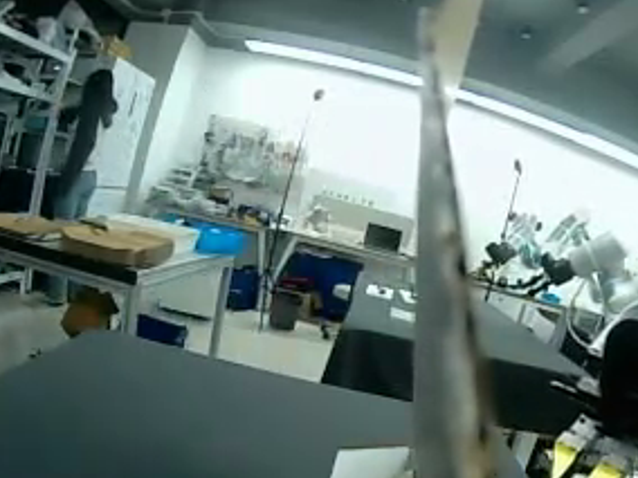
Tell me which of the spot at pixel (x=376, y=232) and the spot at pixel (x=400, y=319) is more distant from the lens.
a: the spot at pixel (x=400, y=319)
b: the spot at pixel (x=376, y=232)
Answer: b: the spot at pixel (x=376, y=232)
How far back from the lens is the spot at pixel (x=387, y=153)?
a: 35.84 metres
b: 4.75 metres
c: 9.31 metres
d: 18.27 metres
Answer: b: 4.75 metres
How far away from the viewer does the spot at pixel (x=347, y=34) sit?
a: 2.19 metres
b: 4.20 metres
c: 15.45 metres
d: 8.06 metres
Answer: b: 4.20 metres
